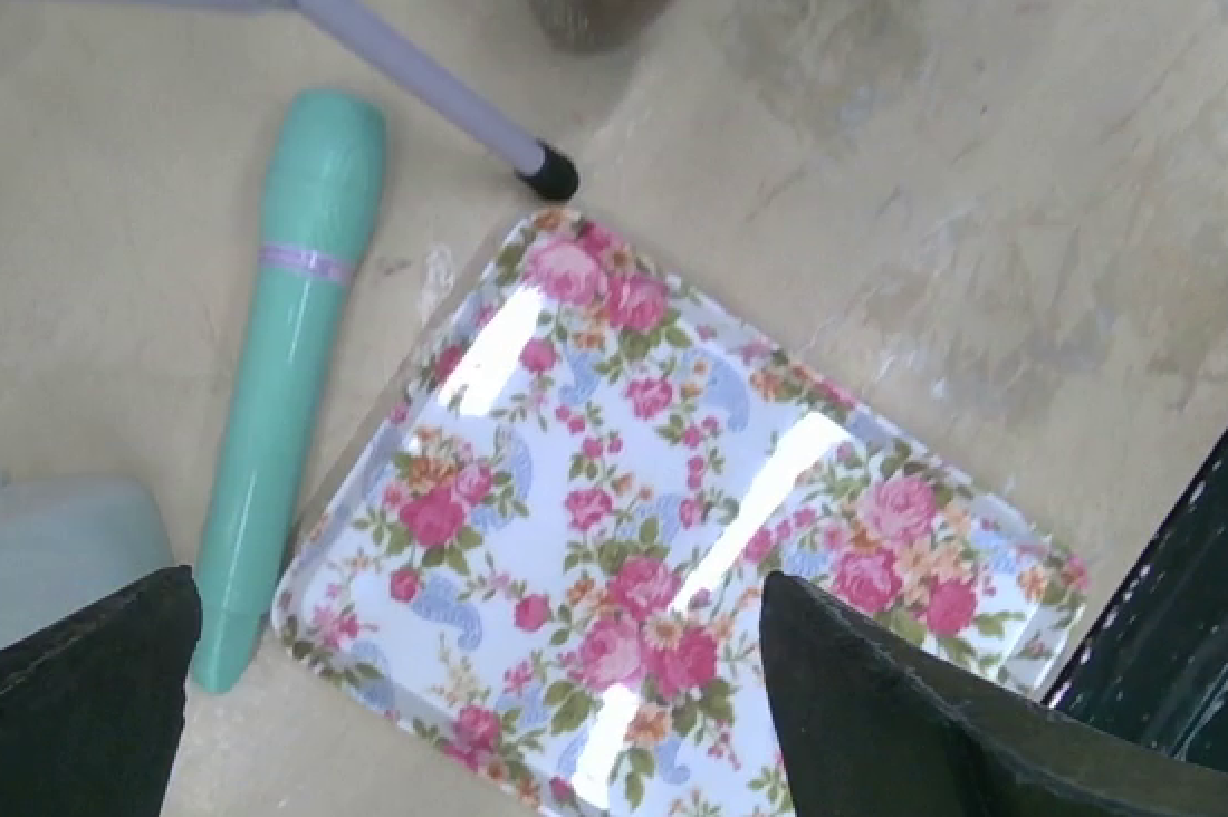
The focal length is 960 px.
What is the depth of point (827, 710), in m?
0.12
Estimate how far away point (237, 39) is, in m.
0.39
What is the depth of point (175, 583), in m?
0.14
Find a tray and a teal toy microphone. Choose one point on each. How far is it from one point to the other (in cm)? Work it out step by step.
Tray: pixel (617, 463), depth ≈ 40.0 cm
Teal toy microphone: pixel (322, 199), depth ≈ 35.1 cm
Offset across the image ≈ 14.9 cm
Depth offset = 40.0 - 35.1 = 4.9 cm
Distance = sqrt(offset across the image^2 + depth offset^2) = sqrt(14.9^2 + 4.9^2) = 15.7 cm
